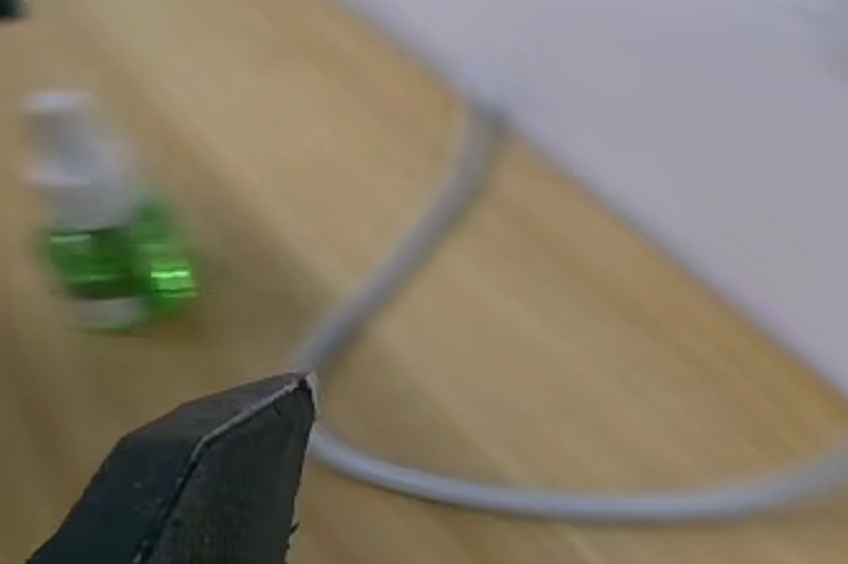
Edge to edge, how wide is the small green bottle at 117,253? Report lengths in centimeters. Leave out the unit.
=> 3.4
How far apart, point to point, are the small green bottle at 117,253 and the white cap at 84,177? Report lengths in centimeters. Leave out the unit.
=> 2.6
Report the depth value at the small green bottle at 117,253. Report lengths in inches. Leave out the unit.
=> 12.7
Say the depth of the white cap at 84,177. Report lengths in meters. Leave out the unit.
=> 0.315
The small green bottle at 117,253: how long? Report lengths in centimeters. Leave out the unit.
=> 7.9
